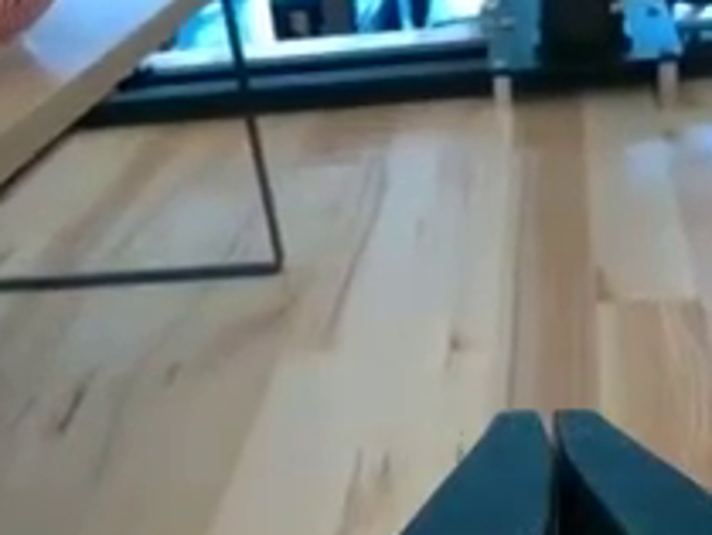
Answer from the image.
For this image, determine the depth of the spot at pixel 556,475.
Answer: 3.5 in.
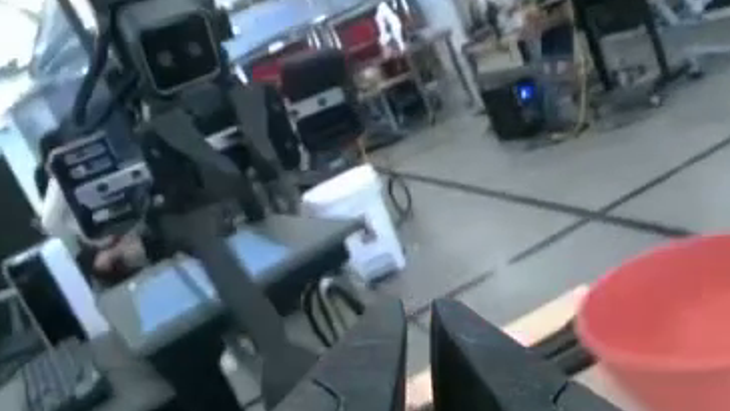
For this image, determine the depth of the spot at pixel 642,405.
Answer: 15.9 in.
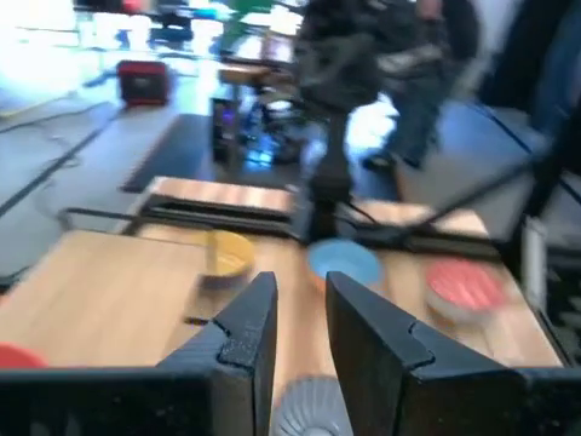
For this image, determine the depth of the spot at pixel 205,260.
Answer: 19.1 in.
